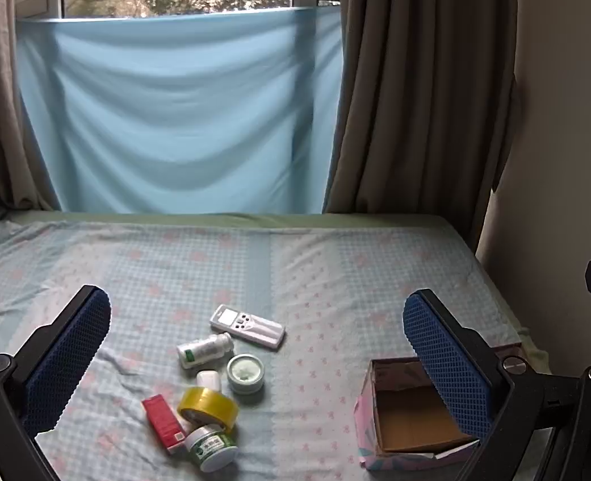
Give me the depth of the surface at column 254, row 228. Answer in millimetres. 1008 mm
Give me the depth of the surface at column 304, row 102. Answer in millimetres. 1118 mm
Give me the depth of the surface at column 363, row 430. Answer in millimetres. 510 mm
Give me the depth of the surface at column 401, row 334. Answer in millimetres. 726 mm
Give me the depth of the surface at column 9, row 145. Answer in millimetres. 843 mm
Give me the depth of the surface at column 9, row 207. Answer in millimetres. 972 mm
What's the camera depth reading for the surface at column 226, row 203 in millimetres? 1306 mm
